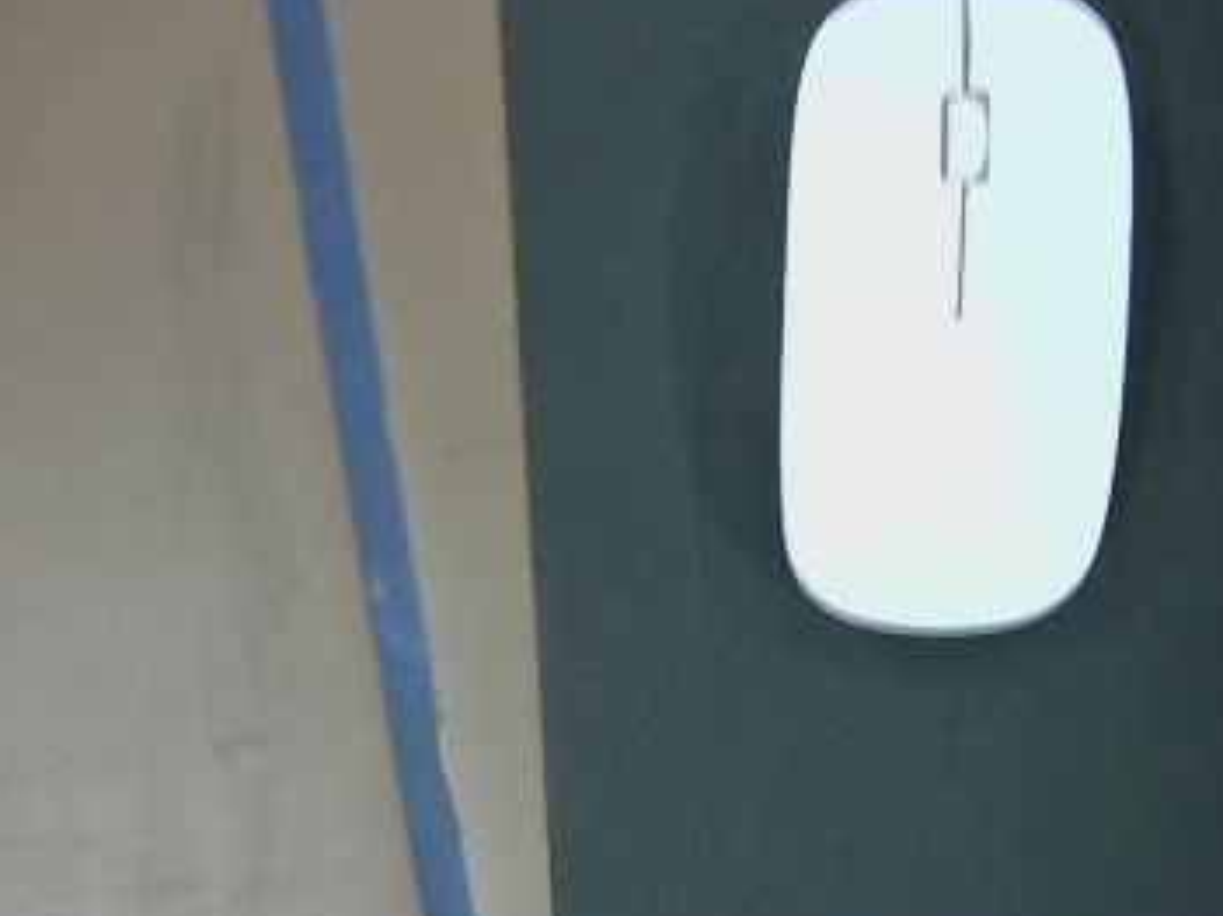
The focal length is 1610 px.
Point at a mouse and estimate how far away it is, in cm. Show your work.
Location: (959, 175)
Endpoints: (786, 298), (1127, 311)
Size in pixels = √((1127 − 786)² + (311 − 298)²) = 341 px
Actual size ≈ 5.9 cm
Distance = focal length × actual size ÷ size in pixels = 1610 × 5.9 ÷ 341 = 27.9 cm
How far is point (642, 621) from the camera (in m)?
0.302
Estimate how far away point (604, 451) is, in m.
0.297
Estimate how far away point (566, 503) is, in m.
0.298
